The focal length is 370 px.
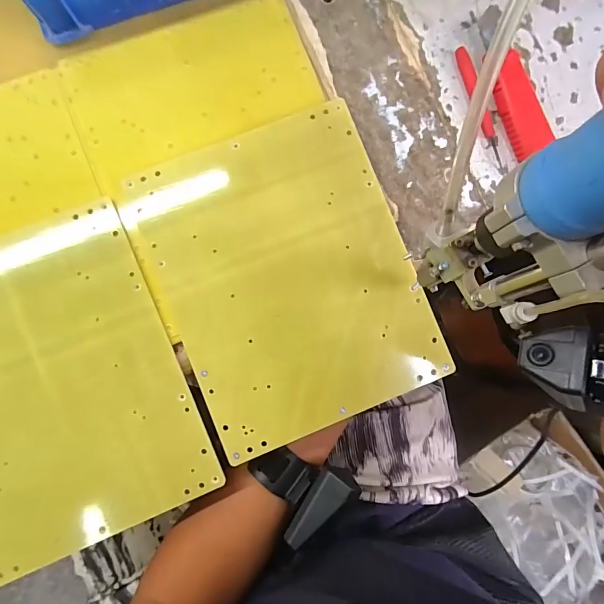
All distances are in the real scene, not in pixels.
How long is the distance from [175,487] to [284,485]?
88mm

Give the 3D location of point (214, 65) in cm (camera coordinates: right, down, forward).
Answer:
(-7.3, -19.7, 31.1)

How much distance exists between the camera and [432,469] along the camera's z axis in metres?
0.411

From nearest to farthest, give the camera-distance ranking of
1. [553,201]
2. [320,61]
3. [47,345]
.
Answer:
[553,201] < [47,345] < [320,61]

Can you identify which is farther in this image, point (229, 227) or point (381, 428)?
point (381, 428)

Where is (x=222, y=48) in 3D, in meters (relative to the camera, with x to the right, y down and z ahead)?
(-0.067, -0.213, 0.313)

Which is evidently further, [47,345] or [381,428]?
[381,428]

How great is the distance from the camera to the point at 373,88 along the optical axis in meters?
0.321

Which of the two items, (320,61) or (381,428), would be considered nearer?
(320,61)

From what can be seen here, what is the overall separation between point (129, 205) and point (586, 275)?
300 millimetres

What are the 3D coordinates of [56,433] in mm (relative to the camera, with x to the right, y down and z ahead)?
(-189, 101, 287)

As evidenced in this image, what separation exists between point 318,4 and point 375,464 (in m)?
0.445

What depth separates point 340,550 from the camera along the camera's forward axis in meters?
0.360

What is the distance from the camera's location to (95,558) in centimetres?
37.7

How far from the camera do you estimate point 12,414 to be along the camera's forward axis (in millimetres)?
284

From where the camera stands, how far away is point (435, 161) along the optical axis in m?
0.322

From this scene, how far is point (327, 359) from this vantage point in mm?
302

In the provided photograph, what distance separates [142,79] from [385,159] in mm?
211

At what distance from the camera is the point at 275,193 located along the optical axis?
30.7cm

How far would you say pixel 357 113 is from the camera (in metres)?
0.321

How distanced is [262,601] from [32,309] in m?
0.296

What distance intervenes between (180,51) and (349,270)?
23.0 cm

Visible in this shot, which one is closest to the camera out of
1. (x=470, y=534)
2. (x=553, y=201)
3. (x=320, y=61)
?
(x=553, y=201)
